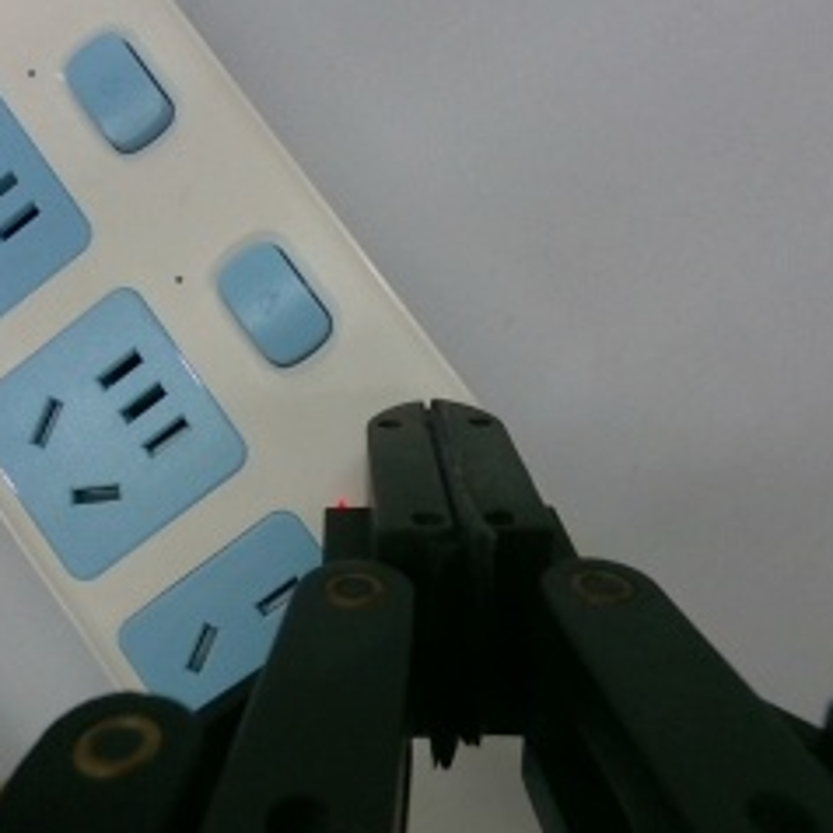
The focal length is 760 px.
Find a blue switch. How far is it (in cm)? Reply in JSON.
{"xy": [117, 89], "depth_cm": 11.7}
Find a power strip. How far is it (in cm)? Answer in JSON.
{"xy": [152, 334], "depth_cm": 11.5}
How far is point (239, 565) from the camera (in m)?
0.112
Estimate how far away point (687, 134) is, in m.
0.136
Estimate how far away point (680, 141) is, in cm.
13.6
